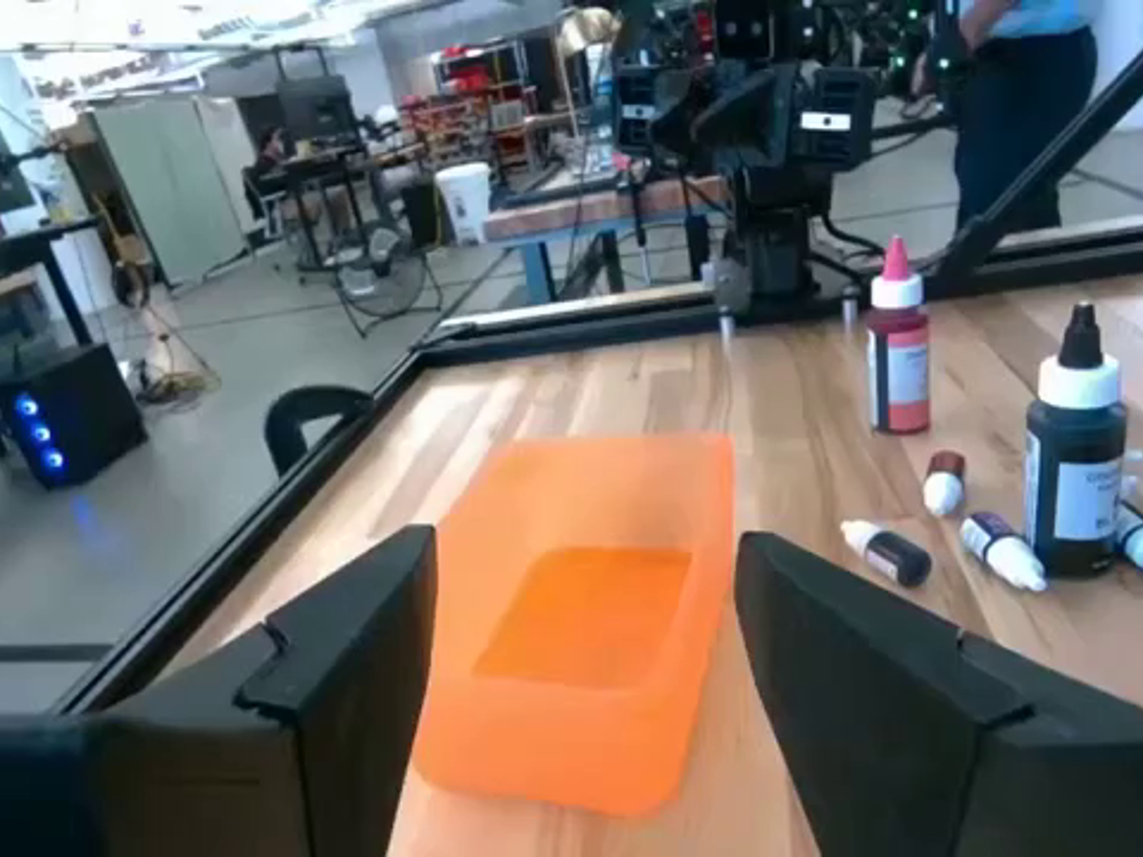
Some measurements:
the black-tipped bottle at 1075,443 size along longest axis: 11.8 cm
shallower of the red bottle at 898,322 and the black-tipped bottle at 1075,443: the black-tipped bottle
